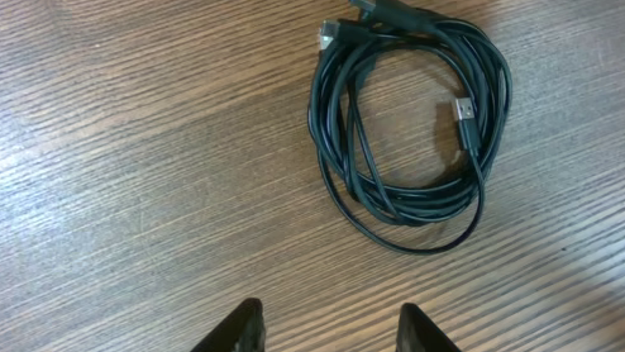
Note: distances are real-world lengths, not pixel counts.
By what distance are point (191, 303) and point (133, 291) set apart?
0.031 metres

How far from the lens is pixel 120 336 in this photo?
0.224m

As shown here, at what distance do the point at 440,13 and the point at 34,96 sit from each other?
0.217m

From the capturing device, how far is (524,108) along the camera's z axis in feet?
0.799

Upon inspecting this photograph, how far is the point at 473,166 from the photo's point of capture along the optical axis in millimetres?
229

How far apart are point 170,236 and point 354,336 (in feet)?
0.396

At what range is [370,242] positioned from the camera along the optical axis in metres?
0.239

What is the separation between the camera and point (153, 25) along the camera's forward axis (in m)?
0.211

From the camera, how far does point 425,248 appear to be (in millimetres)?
244

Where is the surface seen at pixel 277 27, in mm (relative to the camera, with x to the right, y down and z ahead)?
(-18, -79, 219)

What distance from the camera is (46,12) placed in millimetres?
204

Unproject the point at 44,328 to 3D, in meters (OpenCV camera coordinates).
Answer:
(-0.138, 0.079, 0.218)

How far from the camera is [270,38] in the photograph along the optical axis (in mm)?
219

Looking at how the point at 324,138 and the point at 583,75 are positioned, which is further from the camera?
the point at 583,75

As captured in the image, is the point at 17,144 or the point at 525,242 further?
the point at 525,242

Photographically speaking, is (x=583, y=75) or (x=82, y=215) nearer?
(x=82, y=215)

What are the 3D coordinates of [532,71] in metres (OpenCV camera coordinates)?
(0.134, -0.064, 0.242)

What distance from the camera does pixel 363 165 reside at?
233mm

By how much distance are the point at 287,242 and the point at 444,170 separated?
0.101 meters

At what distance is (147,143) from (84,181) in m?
0.036

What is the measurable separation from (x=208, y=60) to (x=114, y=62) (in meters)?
0.045
